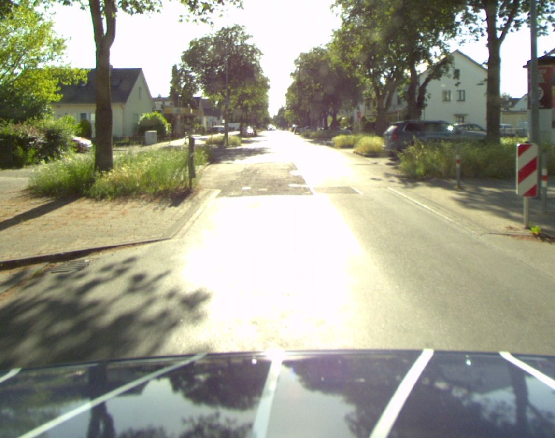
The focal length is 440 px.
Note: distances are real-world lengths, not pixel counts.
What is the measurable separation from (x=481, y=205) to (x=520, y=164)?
312 centimetres

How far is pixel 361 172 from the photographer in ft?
51.8

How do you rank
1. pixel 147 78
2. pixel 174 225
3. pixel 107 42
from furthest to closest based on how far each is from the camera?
pixel 147 78 > pixel 107 42 > pixel 174 225

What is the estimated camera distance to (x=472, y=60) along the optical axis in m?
50.8

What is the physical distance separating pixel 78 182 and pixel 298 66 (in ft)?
143

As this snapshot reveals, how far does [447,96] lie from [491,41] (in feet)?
136

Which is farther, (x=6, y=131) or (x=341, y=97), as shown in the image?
(x=341, y=97)

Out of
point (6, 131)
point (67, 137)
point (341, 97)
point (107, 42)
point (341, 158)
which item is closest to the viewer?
point (107, 42)

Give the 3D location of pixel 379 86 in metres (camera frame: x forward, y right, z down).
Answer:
(28.87, 7.00, -9.05)

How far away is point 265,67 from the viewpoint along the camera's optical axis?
127 feet

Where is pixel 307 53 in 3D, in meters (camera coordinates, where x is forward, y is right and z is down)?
(47.86, 3.39, -18.91)

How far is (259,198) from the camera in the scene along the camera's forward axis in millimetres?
10435

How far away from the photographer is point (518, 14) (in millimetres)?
12780

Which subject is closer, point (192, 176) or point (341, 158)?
point (192, 176)

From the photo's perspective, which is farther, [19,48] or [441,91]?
[441,91]

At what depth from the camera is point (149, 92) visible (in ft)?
141

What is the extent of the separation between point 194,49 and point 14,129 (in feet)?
74.2

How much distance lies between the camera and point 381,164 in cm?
1879

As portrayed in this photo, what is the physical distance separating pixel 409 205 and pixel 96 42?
8227 millimetres

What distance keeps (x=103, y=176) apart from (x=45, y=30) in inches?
557

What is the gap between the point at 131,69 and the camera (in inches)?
1567

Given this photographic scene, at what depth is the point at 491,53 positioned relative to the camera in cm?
1372

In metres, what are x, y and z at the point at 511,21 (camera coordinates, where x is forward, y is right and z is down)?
(12.87, 7.40, -6.17)
